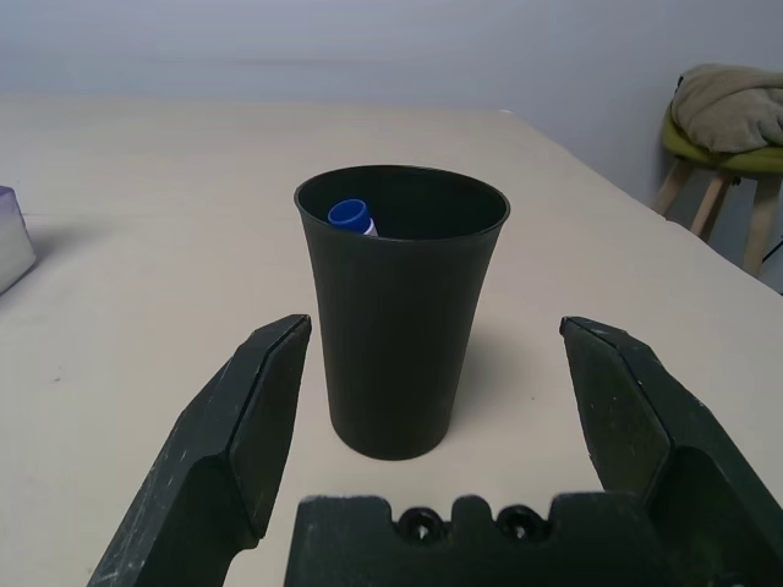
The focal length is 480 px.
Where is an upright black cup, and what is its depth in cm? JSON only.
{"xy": [401, 318], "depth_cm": 17.6}
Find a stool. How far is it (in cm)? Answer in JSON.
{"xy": [724, 158], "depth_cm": 126.6}
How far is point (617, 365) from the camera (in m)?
0.097
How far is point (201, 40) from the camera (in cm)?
122.9
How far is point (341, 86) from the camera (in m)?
1.325
